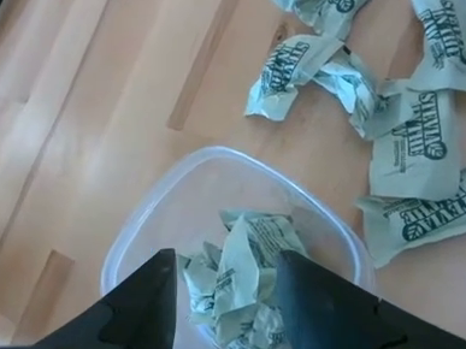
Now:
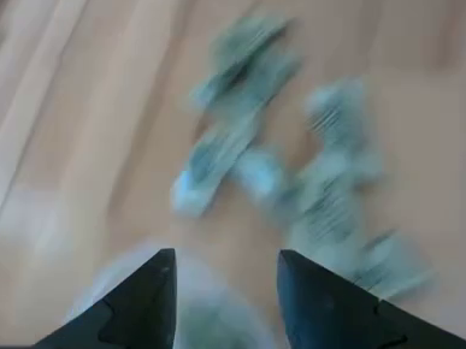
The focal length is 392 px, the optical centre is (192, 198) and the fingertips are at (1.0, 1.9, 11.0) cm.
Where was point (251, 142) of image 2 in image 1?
[338, 51]
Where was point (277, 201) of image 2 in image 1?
[366, 113]
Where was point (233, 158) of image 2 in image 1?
[316, 66]
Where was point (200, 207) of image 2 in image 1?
[277, 116]
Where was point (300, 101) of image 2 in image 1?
[399, 8]
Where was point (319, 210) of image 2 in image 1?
[413, 125]
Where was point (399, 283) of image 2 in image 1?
out of view
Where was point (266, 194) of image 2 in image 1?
[353, 105]
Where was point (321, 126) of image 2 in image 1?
[422, 36]
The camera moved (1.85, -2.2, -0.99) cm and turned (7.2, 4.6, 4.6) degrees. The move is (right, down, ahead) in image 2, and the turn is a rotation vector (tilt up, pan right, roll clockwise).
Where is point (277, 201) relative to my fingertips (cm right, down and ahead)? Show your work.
Same point in image 1: (366, 113)
Lens distortion: small
Without the rotation = (366, 113) rotated by (-7.2, -4.6, -4.6) degrees = (321, 154)
Parallax in y = 154 − 201 = -47 px
Pixels from centre = 154 − 198 = -44 px
Depth = (focal length × move down − pixels from centre × move ahead) / parallax = (392 × (-2.2) − (-44) × (-0.99)) / (-47) = (-862.4 − 43.56) / (-47) = -905.96 / (-47) = 19.3 cm
Right of the camera = (x − centre x) × depth / focal length = (277 − 192) × 19.3 / 392 = 4.2 cm
Down from the camera = (y − centre y) × depth / focal length = (201 − 198) × 19.3 / 392 = 0.1 cm
From the fingertips = (right, down, depth) − fingertips = (4.2, 0.1, 19.3) − (1.0, 1.9, 11.0) = (3.2, -1.8, 8.3) cm
Is that point where the fingertips would close? no
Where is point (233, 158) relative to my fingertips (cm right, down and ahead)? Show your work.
Same point in image 1: (316, 66)
Lens distortion: small
Without the rotation = (316, 66) rotated by (-7.2, -4.6, -4.6) degrees = (270, 113)
Parallax in y = 113 − 158 = -45 px
Pixels from centre = 113 − 198 = -85 px
Depth = (focal length × move down − pixels from centre × move ahead) / parallax = (392 × (-2.2) − (-85) × (-0.99)) / (-45) = (-862.4 − 84.15) / (-45) = -946.55 / (-45) = 21.0 cm
Right of the camera = (x − centre x) × depth / focal length = (233 − 192) × 21.0 / 392 = 2.2 cm
Down from the camera = (y − centre y) × depth / focal length = (158 − 198) × 21.0 / 392 = -2.1 cm
From the fingertips = (right, down, depth) − fingertips = (2.2, -2.1, 21.0) − (1.0, 1.9, 11.0) = (1.2, -4.0, 10.0) cm
Is that point where the fingertips would close? no
